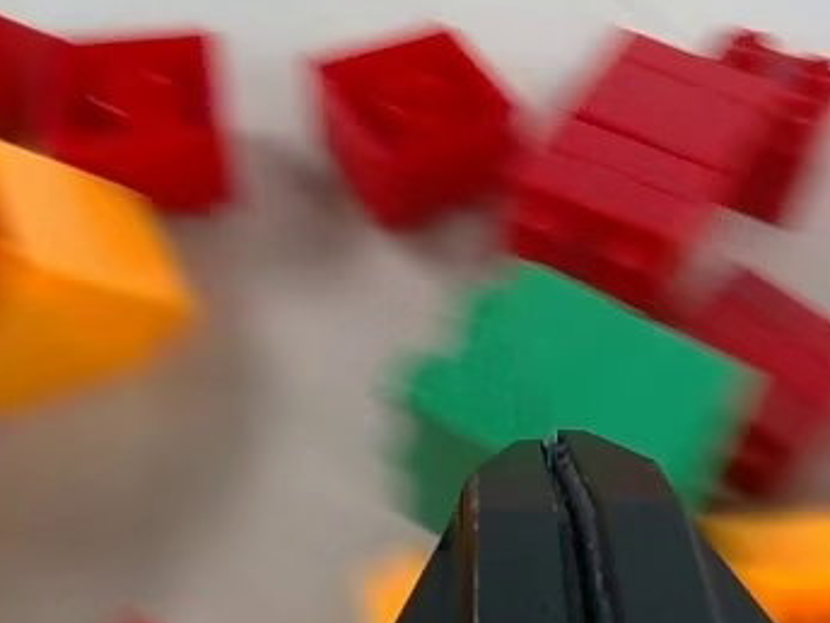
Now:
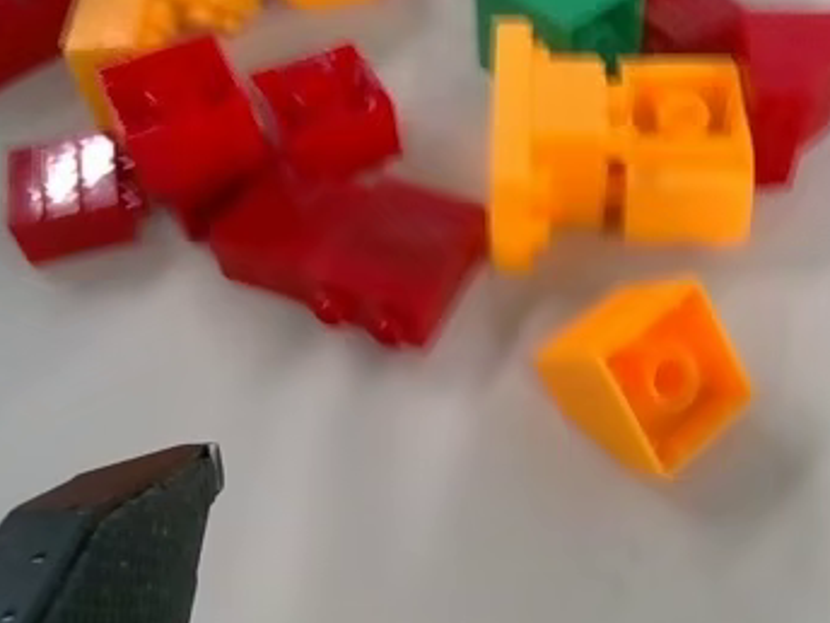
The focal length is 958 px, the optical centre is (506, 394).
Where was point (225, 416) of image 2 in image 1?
out of view
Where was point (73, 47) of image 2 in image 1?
out of view
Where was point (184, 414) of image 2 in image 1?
out of view
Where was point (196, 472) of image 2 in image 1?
on the gripper
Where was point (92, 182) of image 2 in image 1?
out of view
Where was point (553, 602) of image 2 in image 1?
out of view
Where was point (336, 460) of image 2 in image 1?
out of view
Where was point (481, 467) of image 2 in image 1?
out of view
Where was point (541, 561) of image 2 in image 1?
out of view
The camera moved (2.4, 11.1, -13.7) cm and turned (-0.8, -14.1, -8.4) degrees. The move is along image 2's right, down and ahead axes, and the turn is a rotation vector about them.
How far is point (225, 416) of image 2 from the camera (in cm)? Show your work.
Same point in image 1: out of view, so can't triangulate
Depth ≈ 21.3 cm
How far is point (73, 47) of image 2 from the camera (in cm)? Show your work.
Same point in image 1: out of view, so can't triangulate
Depth ≈ 23.4 cm
